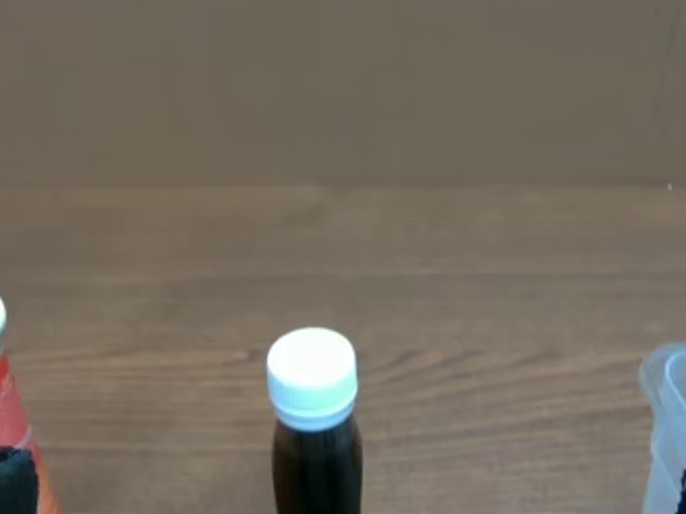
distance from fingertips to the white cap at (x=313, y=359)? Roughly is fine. 125 millimetres.
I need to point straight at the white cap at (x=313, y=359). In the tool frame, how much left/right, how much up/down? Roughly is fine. 13 millimetres left, 56 millimetres down.
